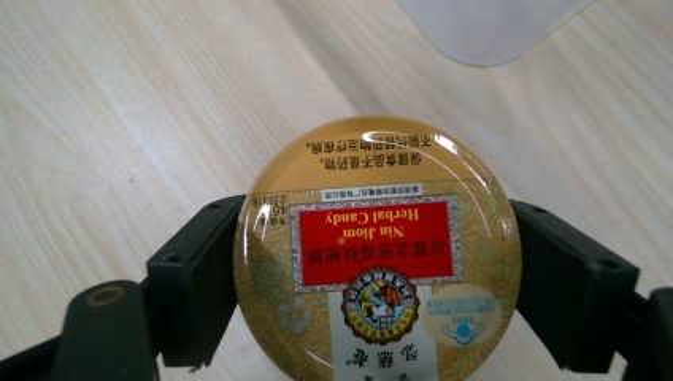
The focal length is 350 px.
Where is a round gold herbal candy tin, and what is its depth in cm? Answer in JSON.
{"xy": [376, 257], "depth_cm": 7.3}
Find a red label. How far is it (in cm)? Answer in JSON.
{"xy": [386, 235], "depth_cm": 7.3}
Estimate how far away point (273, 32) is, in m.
0.155
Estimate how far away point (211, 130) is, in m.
0.151
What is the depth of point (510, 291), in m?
0.074
